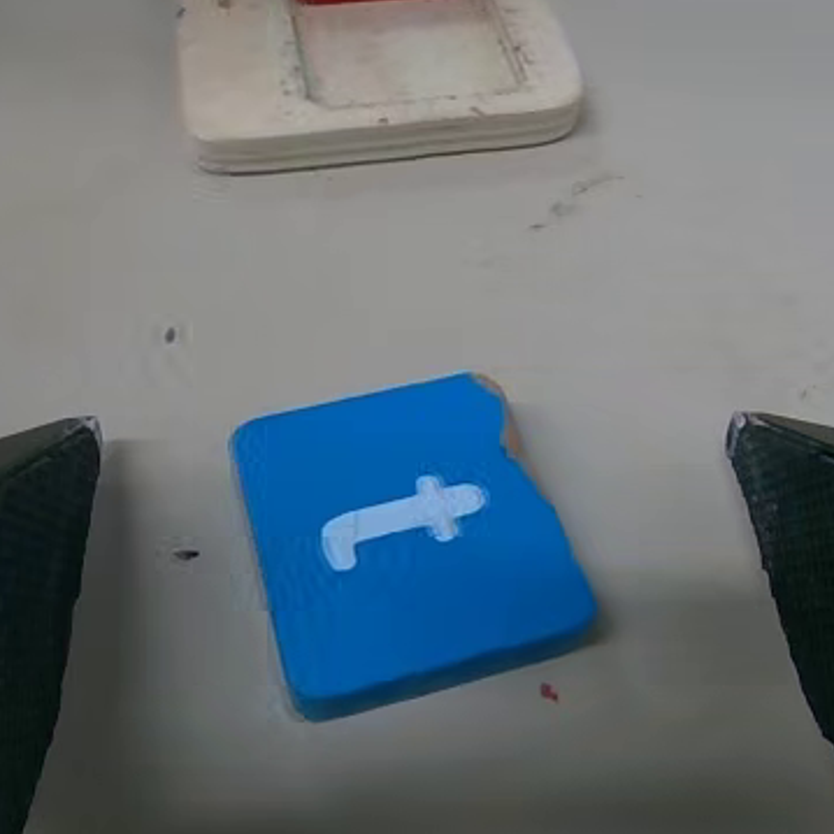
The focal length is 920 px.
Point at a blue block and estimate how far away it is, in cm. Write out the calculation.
Position in the image: (417, 558)
Edges: (382, 392), (450, 684)
Span in pixels = sqrt((450 - 382)**2 + (684 - 392)**2) = 300 px
Real span ~ 3.0 cm
Distance = focal length * real span / span in pixels = 920 * 3.0 / 300 = 9.2 cm
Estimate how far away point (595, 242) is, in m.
0.12
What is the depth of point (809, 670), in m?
0.09
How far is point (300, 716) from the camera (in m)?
0.09
